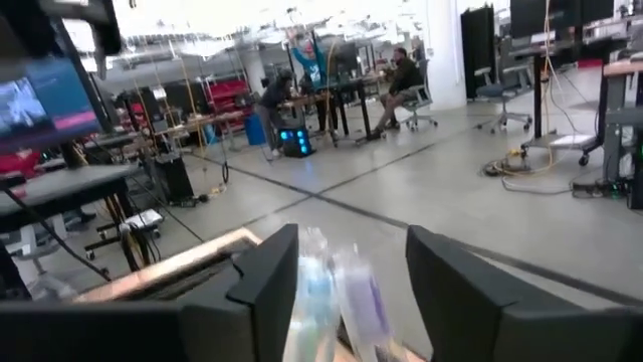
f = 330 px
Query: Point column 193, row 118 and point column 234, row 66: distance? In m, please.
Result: They're about 1.15 m apart.
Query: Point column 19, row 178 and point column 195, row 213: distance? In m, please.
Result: Around 2.43 m, point to point.
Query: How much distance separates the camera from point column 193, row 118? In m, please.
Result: It's 5.68 m away.
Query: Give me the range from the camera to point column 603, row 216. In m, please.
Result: Somewhere near 2.06 m.
